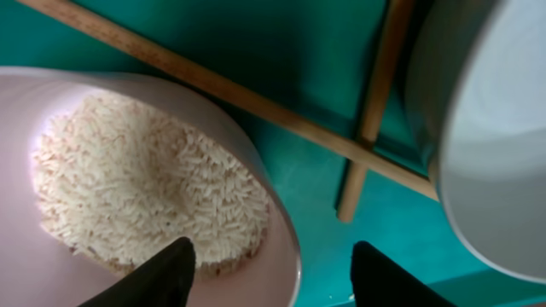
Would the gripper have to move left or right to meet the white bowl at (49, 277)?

left

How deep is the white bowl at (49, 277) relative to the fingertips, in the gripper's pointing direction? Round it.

1 centimeter

